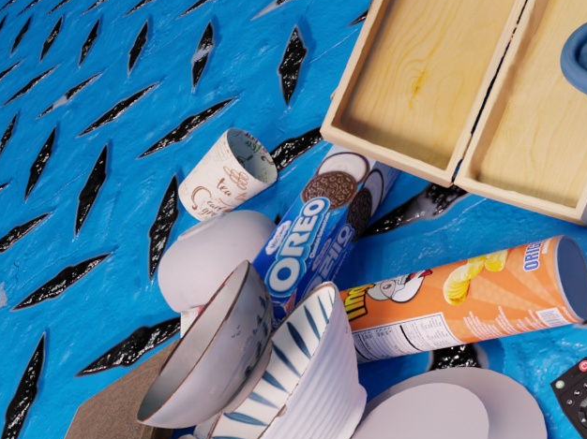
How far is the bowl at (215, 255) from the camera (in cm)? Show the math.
Edges: (167, 303), (263, 214)
Real span ≈ 13.4 cm
Span in the image = sqrt((263 - 167)^2 + (303 - 214)^2) = 131 px
Focal length ≈ 860 px
Distance = focal length * real span / span in the image = 860 * 13.4 / 131 = 88.0 cm
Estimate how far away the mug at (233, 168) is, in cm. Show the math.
Edges: (191, 215), (262, 144)
Real span ≈ 12.1 cm
Span in the image = sqrt((262 - 191)^2 + (215 - 144)^2) = 100 px
Distance = focal length * real span / span in the image = 860 * 12.1 / 100 = 104.1 cm
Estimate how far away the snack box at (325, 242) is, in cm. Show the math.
Edges: (382, 163), (277, 320)
Real span ≈ 17.6 cm
Span in the image = sqrt((382 - 277)^2 + (320 - 163)^2) = 189 px
Distance = focal length * real span / span in the image = 860 * 17.6 / 189 = 80.1 cm
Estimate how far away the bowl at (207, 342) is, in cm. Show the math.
Edges: (251, 264), (149, 426)
Real span ≈ 14.7 cm
Span in the image = sqrt((251 - 149)^2 + (426 - 264)^2) = 191 px
Distance = focal length * real span / span in the image = 860 * 14.7 / 191 = 66.2 cm
